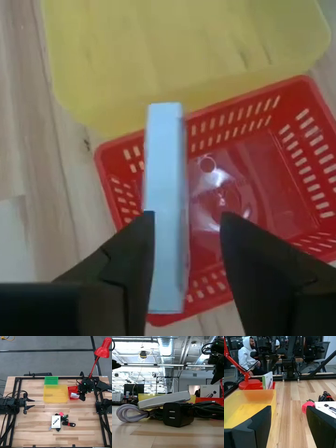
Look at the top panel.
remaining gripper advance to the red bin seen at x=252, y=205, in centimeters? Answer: 11.2 cm more.
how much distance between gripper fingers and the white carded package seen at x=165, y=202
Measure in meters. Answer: 0.011 m.
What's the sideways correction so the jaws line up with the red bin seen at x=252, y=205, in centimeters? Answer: Best guess: 6.0 cm to the right.
